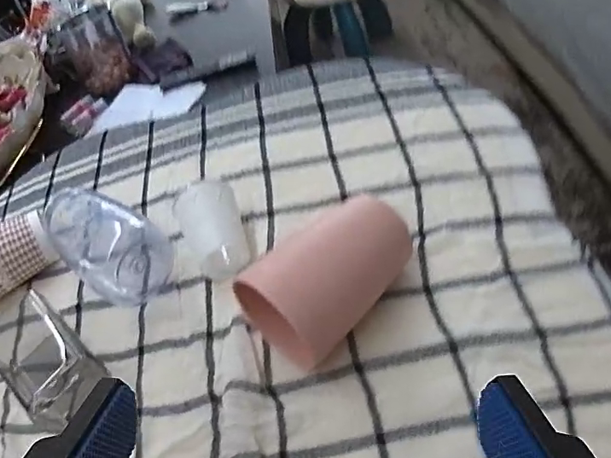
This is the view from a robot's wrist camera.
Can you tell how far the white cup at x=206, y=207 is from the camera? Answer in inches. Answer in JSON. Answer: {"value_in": 15.3}
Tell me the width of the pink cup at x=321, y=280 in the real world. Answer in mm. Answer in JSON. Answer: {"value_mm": 66}
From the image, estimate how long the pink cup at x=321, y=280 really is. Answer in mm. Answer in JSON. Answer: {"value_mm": 119}
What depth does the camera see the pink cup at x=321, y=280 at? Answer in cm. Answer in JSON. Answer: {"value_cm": 30.2}
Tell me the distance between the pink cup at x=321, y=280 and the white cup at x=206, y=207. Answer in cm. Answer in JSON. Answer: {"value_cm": 13.0}
